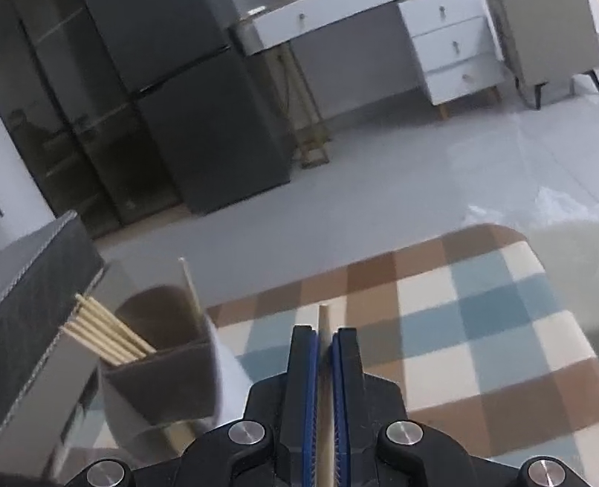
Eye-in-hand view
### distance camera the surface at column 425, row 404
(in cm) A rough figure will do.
About 36 cm

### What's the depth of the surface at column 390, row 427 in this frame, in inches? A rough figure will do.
About 3 in

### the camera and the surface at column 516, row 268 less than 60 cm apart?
Yes

